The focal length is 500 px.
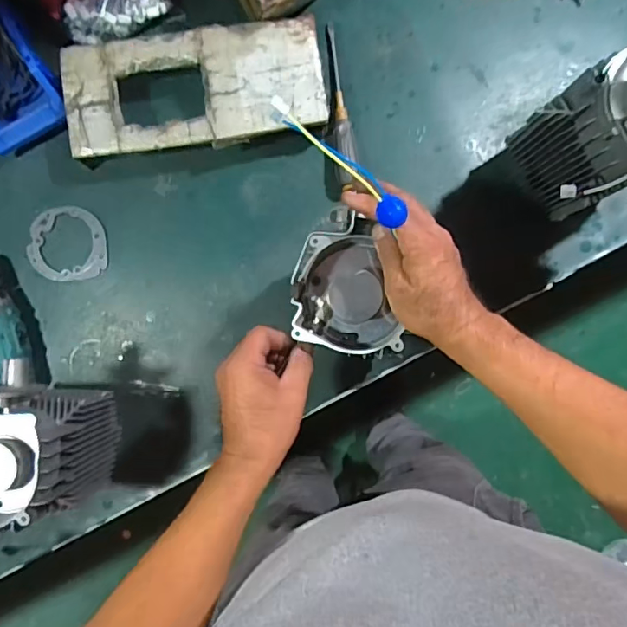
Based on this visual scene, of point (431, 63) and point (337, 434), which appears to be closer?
point (431, 63)

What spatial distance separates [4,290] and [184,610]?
50.5cm

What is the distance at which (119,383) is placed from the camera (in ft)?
2.21

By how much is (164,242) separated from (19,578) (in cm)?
128.1

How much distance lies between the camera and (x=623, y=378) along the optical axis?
134.5 centimetres

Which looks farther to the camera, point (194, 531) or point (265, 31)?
point (265, 31)

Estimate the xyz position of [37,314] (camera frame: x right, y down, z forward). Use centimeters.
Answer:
(-37.5, 0.2, 68.0)

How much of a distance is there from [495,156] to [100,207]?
0.54 meters

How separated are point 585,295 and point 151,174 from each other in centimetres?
119.0

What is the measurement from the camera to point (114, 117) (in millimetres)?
630

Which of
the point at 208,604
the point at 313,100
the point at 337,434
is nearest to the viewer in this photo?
the point at 208,604

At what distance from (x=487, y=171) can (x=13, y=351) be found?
0.66 metres

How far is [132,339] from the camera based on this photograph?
0.68 metres

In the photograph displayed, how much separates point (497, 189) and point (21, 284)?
2.131 ft

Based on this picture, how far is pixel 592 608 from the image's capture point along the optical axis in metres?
0.20

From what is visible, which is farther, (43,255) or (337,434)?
(337,434)

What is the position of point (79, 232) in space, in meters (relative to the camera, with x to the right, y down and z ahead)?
(-0.318, -0.110, 0.679)

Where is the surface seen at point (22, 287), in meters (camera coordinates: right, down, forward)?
(-0.396, -0.035, 0.680)

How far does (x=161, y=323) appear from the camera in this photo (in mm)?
682

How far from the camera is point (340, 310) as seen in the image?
483mm

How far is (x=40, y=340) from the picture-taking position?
681mm

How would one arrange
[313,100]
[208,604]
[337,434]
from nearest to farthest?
[208,604] → [313,100] → [337,434]

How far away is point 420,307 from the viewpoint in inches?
16.58
